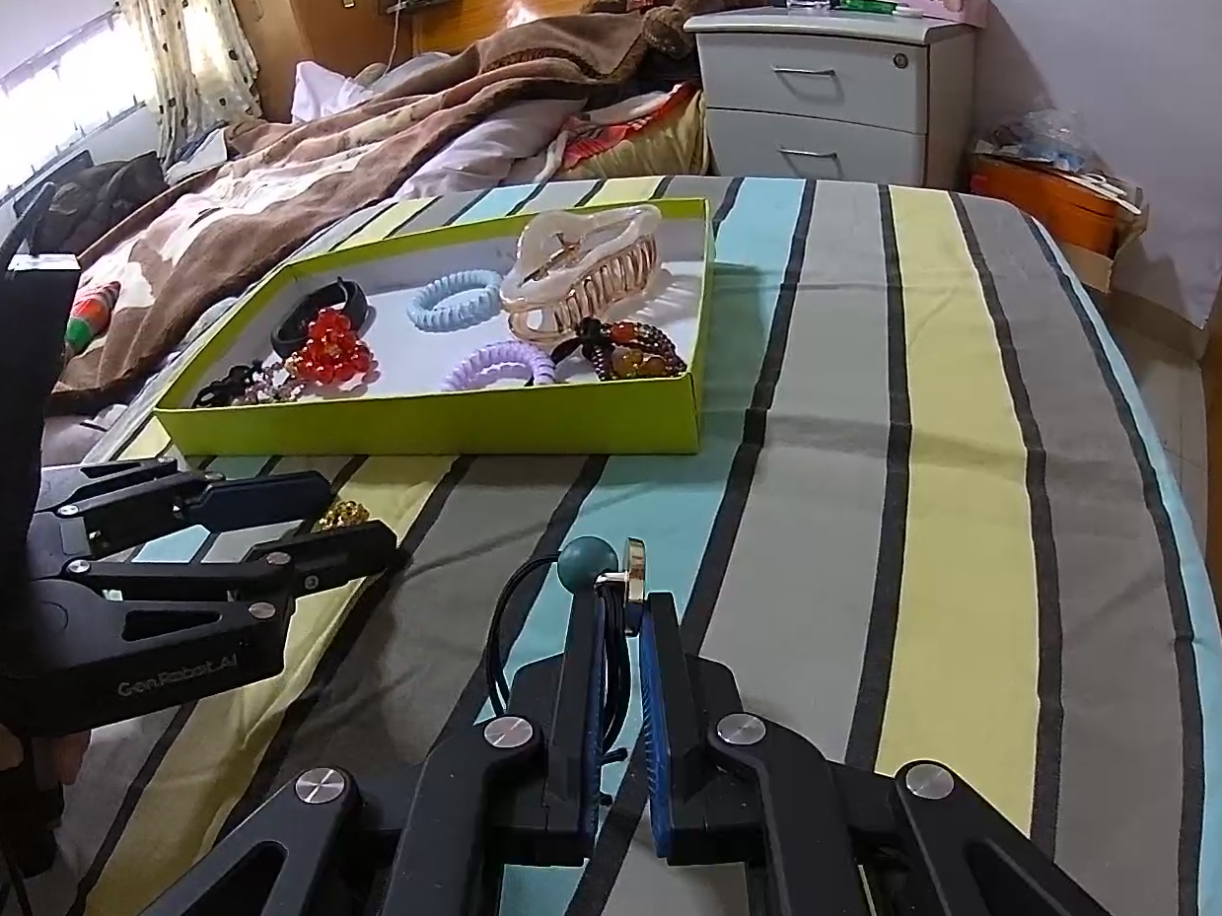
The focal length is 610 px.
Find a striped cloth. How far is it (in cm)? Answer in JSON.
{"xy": [924, 530], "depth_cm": 17.0}
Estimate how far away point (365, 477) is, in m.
0.232
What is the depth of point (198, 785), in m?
0.140
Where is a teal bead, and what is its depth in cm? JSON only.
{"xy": [584, 557], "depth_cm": 12.6}
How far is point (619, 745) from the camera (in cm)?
14.2
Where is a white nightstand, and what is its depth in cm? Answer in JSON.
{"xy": [809, 95], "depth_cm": 77.8}
